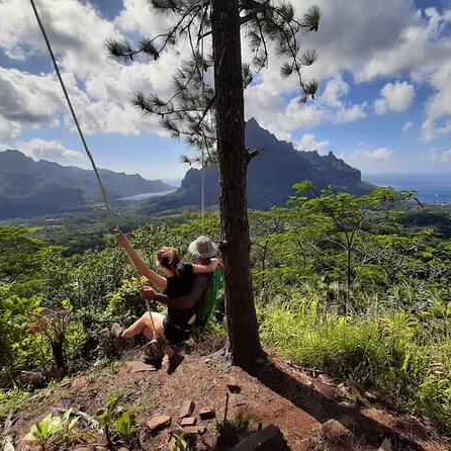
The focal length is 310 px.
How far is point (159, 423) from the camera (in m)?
2.213
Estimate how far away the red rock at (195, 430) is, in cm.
213.3
